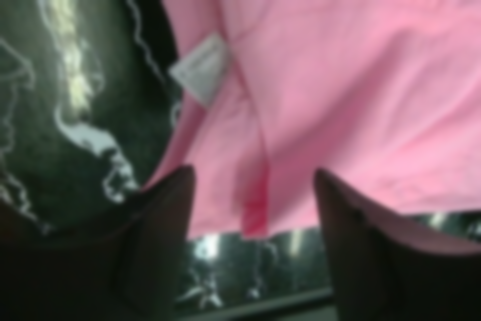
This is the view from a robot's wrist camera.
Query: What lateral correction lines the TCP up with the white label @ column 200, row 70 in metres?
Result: 0.027 m to the left
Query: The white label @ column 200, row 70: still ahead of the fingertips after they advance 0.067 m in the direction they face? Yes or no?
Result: no
